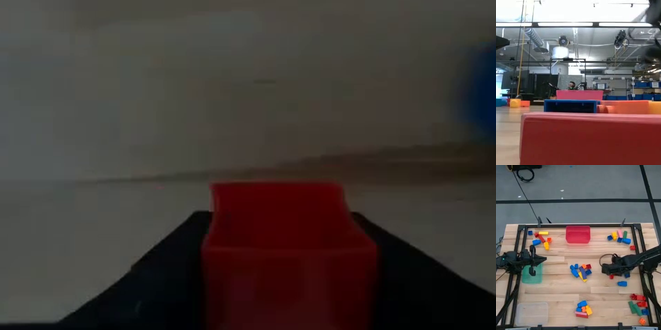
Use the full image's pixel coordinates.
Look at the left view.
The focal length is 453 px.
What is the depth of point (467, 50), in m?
0.116
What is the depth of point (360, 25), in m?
0.119
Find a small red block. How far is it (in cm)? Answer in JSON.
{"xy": [290, 265], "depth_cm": 7.7}
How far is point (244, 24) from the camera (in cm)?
12.6
